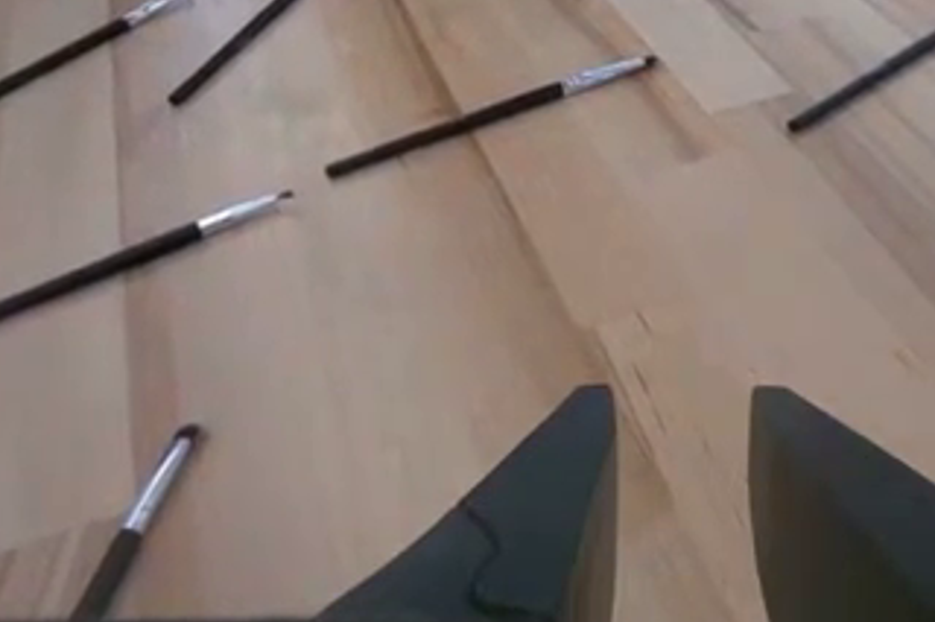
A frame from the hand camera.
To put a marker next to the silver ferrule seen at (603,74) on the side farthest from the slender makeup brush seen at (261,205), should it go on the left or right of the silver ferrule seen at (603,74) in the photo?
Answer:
right
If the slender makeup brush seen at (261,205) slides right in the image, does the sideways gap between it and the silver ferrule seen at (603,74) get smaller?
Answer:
yes
